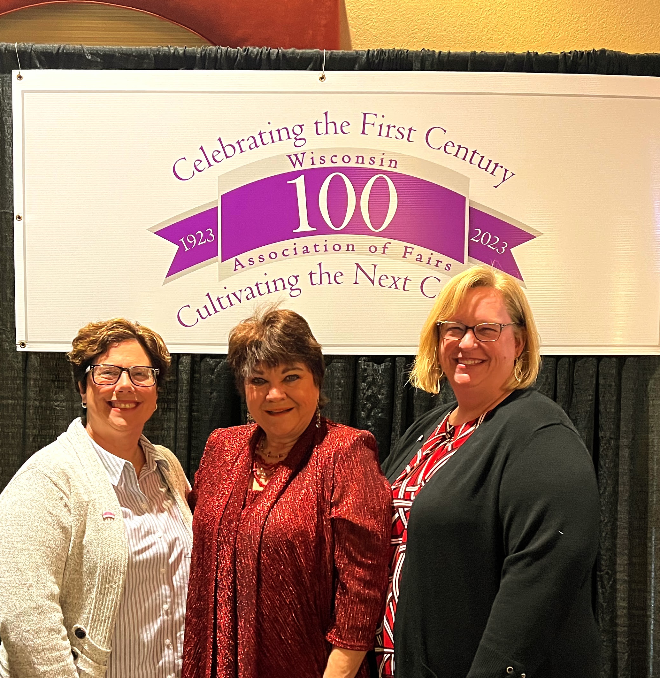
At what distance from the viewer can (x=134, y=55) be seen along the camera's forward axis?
216 cm

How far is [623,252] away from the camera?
2.18 m

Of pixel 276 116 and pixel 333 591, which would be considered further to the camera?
pixel 276 116

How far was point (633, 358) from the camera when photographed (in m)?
2.21

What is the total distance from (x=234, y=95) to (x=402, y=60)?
0.55m

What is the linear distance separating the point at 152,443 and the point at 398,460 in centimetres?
82

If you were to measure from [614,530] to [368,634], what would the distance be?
1.18 m

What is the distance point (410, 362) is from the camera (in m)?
2.22

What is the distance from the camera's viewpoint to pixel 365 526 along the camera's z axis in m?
1.40

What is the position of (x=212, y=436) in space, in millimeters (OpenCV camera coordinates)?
(-296, 246, 1688)

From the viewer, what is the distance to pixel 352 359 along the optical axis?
2.22 m

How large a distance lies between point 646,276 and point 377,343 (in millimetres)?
911

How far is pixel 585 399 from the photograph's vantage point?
2.20 m

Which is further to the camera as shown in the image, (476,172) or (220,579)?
(476,172)

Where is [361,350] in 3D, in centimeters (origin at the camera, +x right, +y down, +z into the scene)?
(10, 4, 218)

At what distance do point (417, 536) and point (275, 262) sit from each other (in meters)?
1.10

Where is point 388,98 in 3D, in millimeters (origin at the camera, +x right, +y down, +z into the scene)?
(188, -769, 2138)

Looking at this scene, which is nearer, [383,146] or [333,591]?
[333,591]

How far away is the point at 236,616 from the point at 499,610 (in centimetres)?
56

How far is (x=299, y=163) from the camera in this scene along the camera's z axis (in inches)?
84.7

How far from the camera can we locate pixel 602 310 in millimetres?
2183
